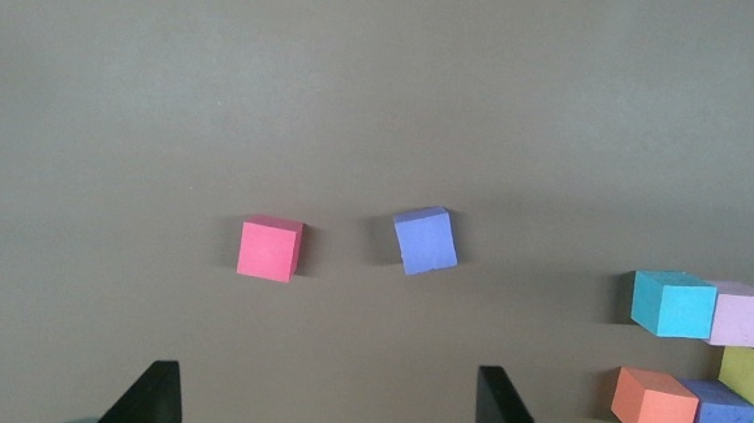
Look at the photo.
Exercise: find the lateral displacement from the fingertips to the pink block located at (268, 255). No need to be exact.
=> It's 4in to the left.
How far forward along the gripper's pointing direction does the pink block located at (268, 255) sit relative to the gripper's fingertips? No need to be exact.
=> Something like 15in.
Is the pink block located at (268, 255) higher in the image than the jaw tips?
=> Yes.
